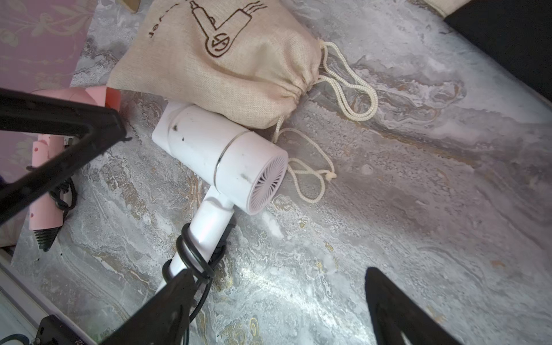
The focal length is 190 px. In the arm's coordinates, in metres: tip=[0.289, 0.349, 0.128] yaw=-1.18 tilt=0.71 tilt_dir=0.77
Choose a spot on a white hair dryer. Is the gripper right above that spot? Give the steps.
White hair dryer: pixel (238, 162)
Spot straight below the gripper: (310, 242)
Error right in the picture ≈ -0.049 m
Error up in the picture ≈ 0.068 m
Picture right, in the arm's axes = (cos(yaw), sin(yaw)) = (cos(-1.18), sin(-1.18)) = (0.381, -0.925)
Picture up, in the arm's axes = (-sin(yaw), cos(yaw)) = (0.925, 0.381)
Move = error right * picture right + error up * picture up = -0.049 * (0.381, -0.925) + 0.068 * (0.925, 0.381) = (0.044, 0.071) m
Target = tip + move = (0.289, 0.349) + (0.044, 0.071) = (0.333, 0.420) m
Distance to move = sqrt(0.044^2 + 0.071^2) = 0.084 m
Lined up (within 0.02 m)? 0.084 >= 0.02, so no
